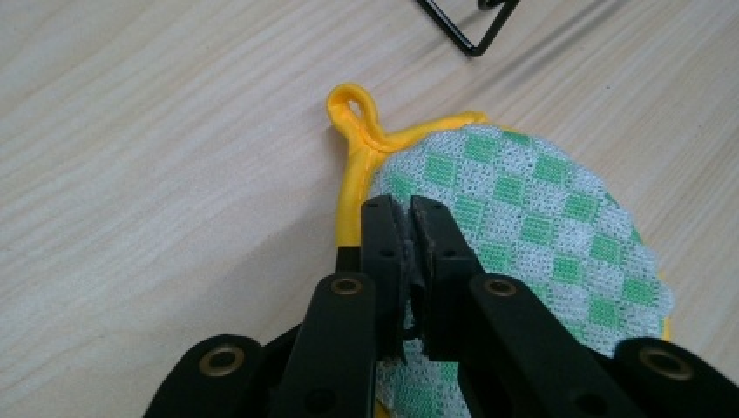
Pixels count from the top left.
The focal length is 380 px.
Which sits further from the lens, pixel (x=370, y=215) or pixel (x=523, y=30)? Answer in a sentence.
Given pixel (x=523, y=30) and pixel (x=370, y=215), the farther one from the lens is pixel (x=523, y=30).
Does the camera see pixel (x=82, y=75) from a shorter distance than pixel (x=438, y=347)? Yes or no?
no
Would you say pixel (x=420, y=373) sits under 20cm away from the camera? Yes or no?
yes
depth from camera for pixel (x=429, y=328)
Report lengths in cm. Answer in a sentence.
From the look of it, pixel (x=429, y=328) is 8.1cm from the camera.
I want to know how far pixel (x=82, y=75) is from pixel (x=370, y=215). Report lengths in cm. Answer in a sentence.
Pixel (x=82, y=75) and pixel (x=370, y=215) sit about 12.5cm from each other.
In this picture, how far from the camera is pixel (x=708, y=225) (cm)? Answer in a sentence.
The camera's distance to pixel (x=708, y=225) comes out to 16.5cm.
